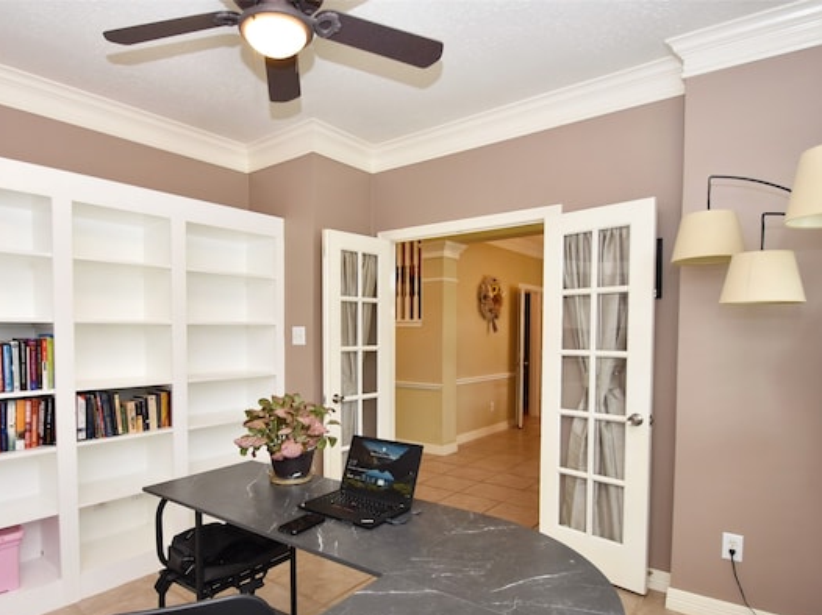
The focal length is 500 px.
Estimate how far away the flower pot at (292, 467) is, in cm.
204.3
